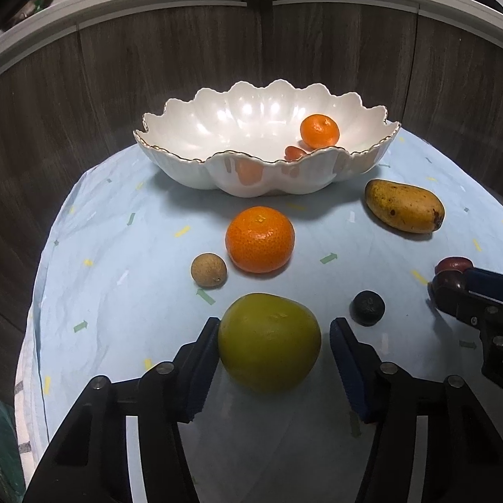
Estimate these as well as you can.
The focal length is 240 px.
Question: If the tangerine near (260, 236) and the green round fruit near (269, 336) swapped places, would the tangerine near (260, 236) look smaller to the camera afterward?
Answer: no

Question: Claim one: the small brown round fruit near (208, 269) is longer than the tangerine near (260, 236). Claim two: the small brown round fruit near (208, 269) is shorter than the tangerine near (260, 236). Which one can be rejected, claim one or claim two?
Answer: claim one

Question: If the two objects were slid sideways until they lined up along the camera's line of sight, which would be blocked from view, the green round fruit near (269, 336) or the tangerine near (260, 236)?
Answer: the tangerine

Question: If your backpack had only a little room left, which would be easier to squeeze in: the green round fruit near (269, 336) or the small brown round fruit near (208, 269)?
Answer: the small brown round fruit

